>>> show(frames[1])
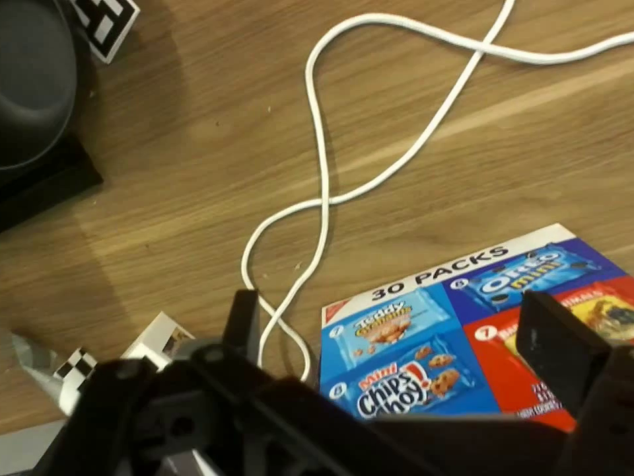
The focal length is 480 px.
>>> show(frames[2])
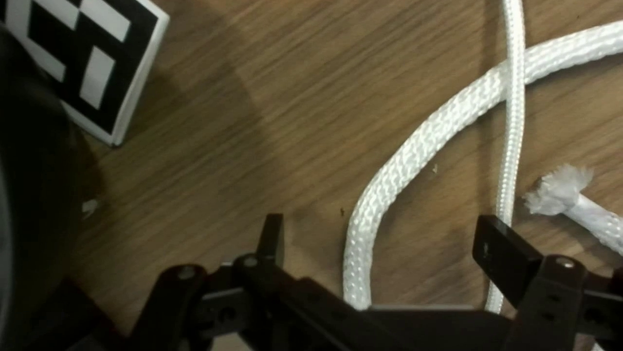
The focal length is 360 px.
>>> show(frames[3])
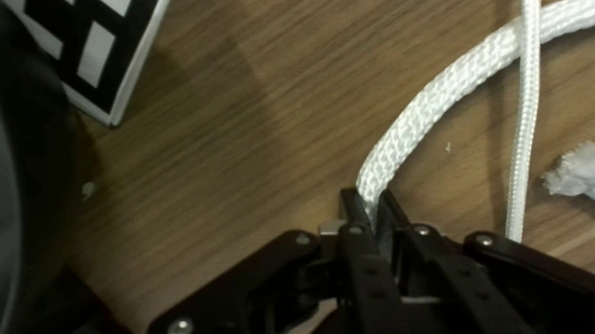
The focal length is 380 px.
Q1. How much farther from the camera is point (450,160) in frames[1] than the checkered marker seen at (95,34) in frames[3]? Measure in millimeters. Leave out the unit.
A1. 302

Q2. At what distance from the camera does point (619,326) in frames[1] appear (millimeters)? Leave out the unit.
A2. 313

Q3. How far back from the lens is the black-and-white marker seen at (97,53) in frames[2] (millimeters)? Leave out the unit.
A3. 136

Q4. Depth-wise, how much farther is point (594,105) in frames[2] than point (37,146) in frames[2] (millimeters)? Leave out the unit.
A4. 59

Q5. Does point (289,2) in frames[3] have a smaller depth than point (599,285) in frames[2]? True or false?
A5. False

